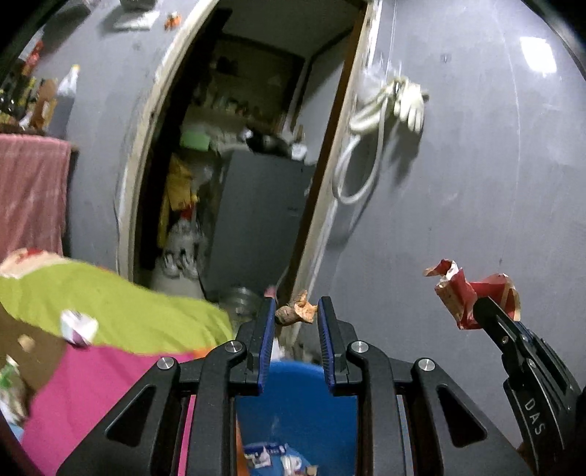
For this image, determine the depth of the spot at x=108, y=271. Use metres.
Around 0.309 m

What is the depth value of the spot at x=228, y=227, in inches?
Around 41.8 in

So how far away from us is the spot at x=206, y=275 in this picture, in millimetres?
Around 1138 mm

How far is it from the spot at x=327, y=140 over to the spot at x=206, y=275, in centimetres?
Around 89.8 cm

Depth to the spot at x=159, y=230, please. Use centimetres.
Around 136.4 cm

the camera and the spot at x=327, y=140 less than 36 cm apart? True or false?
False

